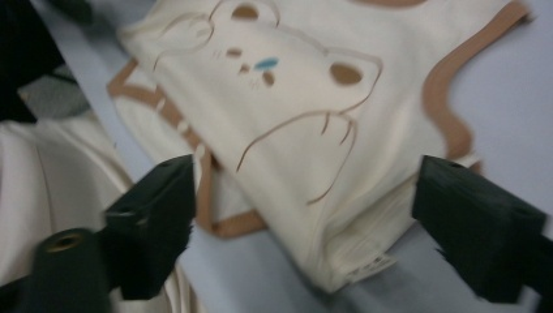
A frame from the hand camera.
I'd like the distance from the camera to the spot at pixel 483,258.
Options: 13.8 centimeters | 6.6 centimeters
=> 6.6 centimeters
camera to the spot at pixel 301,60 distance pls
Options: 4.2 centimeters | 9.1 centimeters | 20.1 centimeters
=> 20.1 centimeters
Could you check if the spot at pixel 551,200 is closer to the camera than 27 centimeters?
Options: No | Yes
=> Yes
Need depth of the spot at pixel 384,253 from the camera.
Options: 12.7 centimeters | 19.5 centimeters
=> 12.7 centimeters
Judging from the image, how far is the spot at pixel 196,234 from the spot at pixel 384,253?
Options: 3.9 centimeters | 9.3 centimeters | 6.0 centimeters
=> 9.3 centimeters
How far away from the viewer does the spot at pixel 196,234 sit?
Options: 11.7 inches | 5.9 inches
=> 5.9 inches
